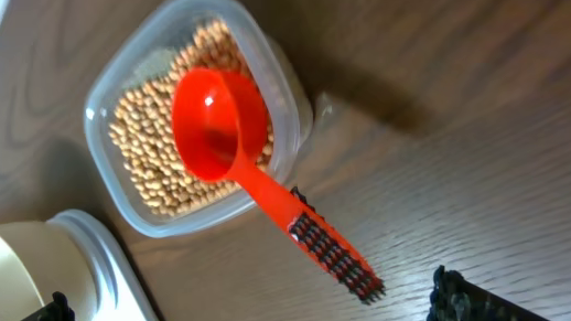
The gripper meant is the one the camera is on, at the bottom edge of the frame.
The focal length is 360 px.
Query: In gripper coordinates, how is the plastic tub seen at [162, 35] offset from the fingertips? [m] No need to be exact. Reply in plain English.
Result: Estimate: 0.05m to the left, 0.07m up and 0.16m forward.
Query: In gripper coordinates, how is the scoop seen at [218, 109] offset from the fingertips? [m] No need to be exact. Reply in plain English.
Result: Estimate: 0.01m to the left, 0.02m up and 0.15m forward.
